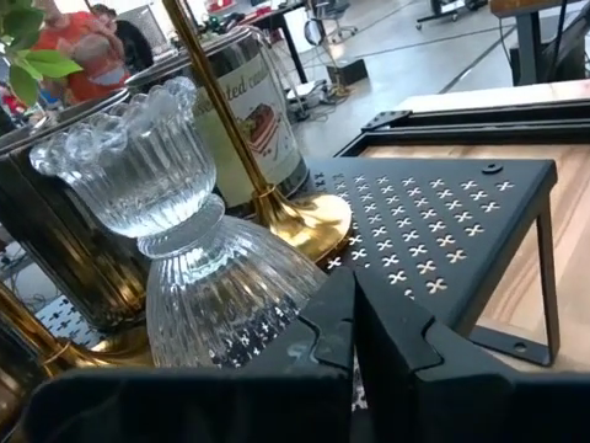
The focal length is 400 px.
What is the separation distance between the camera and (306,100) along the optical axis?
125.97 inches

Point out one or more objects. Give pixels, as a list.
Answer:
- glass holder [187,263]

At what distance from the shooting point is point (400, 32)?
3807 mm

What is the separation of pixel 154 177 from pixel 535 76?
1.351 metres

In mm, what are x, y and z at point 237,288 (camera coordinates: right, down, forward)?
(-19, 22, 133)

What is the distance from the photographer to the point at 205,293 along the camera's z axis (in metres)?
0.133

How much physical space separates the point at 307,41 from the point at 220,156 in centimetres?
363.1

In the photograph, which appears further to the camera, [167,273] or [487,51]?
[487,51]

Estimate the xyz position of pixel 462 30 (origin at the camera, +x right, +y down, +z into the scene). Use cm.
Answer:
(147.0, -167.6, 339.8)

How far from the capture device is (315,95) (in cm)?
319.9

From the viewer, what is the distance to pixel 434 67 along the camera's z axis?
296.2 centimetres

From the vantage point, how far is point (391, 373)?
70mm

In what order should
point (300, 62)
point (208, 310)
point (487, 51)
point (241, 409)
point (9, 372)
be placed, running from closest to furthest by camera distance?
point (241, 409) → point (208, 310) → point (9, 372) → point (487, 51) → point (300, 62)

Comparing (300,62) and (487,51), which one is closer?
(487,51)

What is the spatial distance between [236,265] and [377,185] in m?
0.123

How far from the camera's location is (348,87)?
10.813 ft

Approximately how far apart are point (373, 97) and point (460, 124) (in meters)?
2.568

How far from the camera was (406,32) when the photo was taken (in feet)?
12.317
